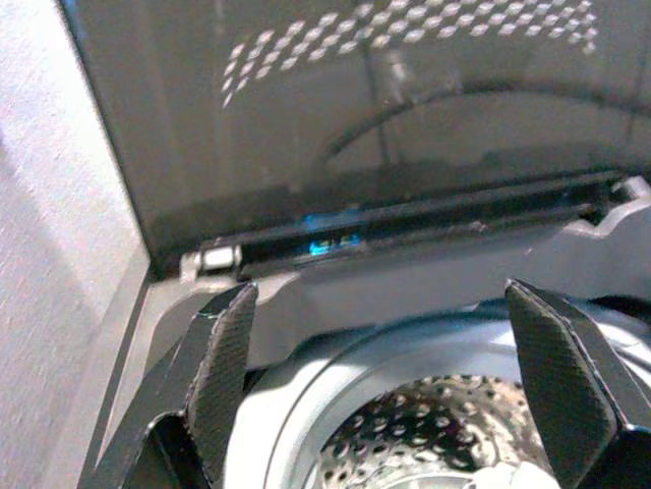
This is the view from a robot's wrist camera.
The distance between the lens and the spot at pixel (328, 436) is 448 mm.
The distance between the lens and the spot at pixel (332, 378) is 410 mm.
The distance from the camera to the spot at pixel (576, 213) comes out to 342 mm.
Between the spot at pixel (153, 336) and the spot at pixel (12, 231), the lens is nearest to the spot at pixel (153, 336).
